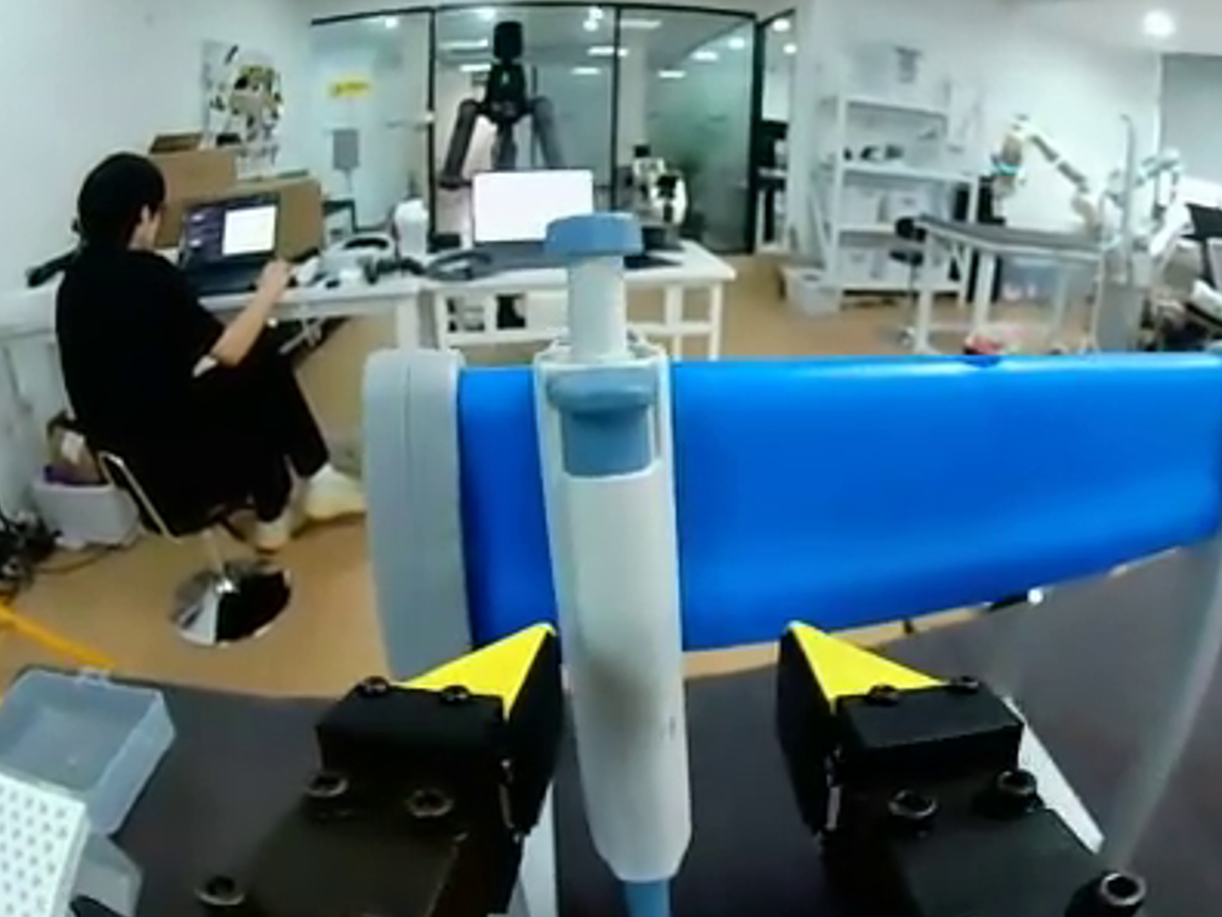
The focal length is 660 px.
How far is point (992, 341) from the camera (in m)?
2.708
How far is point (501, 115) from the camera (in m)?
2.678
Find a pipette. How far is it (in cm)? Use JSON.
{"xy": [584, 544], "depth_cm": 11.2}
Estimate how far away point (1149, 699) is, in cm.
32.8
